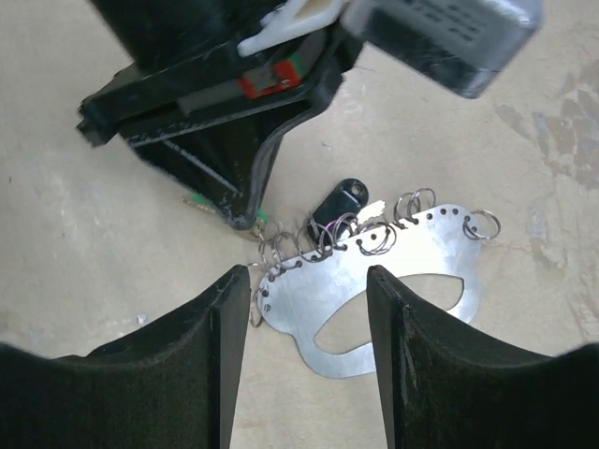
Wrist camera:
The distance from the camera to the spot at pixel (288, 374) is 0.24 metres.
Seen from the camera, the spot at pixel (22, 152) lies at a depth of 0.24 metres.
The z-distance from the camera to the spot at pixel (387, 95) is 0.27 metres.
The difference in camera distance, the spot at pixel (322, 340) minus the spot at pixel (237, 87), is 0.12 metres.
The camera sees the spot at pixel (297, 44) at a depth of 0.12 metres.
The image puts the spot at pixel (595, 325) at a depth of 0.26 metres.
Measured point to point, the spot at pixel (297, 44) and the spot at pixel (237, 87) are 0.02 metres apart.
